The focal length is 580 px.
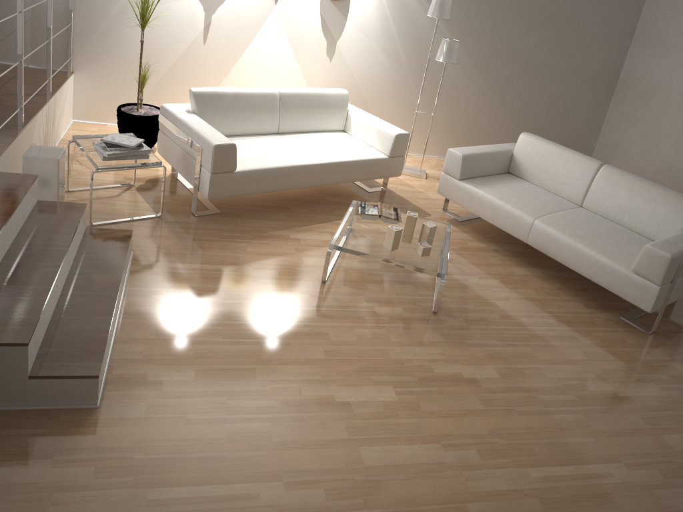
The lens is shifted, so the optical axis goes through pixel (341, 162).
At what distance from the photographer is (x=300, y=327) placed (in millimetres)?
3034

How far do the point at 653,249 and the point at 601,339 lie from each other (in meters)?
0.61

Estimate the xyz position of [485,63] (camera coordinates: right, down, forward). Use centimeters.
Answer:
(147, -101, 596)

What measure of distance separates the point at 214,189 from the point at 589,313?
2.53m

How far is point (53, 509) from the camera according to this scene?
1898 millimetres

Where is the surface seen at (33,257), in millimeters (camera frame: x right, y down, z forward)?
(-1410, 433, 2675)

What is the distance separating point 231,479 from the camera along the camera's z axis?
2.12 metres

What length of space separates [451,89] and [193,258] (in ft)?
11.4

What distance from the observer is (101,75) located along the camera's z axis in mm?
5205

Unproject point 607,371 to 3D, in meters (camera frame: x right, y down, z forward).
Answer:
(1.44, 1.13, 3.16)

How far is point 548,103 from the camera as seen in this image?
20.6 feet

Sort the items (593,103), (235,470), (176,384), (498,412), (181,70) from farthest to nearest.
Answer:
(593,103) → (181,70) → (498,412) → (176,384) → (235,470)

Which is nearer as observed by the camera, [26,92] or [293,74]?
[26,92]

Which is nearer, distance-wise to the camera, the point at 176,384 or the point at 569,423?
the point at 176,384

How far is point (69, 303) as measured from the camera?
2.65 meters

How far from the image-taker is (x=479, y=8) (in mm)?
5732

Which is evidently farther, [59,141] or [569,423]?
[59,141]

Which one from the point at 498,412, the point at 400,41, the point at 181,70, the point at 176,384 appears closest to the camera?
the point at 176,384

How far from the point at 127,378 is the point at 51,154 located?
1492 mm

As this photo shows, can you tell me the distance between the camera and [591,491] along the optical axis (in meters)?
2.36

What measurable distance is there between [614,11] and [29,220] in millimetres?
5707

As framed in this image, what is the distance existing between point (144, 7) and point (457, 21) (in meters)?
2.93

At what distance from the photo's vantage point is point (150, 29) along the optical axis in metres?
5.15
